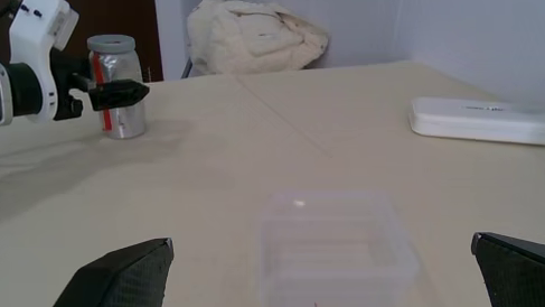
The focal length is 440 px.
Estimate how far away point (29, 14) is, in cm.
38.9
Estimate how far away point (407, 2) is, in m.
0.874
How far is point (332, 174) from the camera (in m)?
0.470
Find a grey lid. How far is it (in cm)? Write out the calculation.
Position in the image: (112, 44)
Edge pixels: (87, 44), (134, 44)
Size in the image = 134 - 87 = 47 px
Real size ≈ 4.8 cm
Depth = focal length * real size / size in the image = 440 * 4.8 / 47 = 44.9 cm
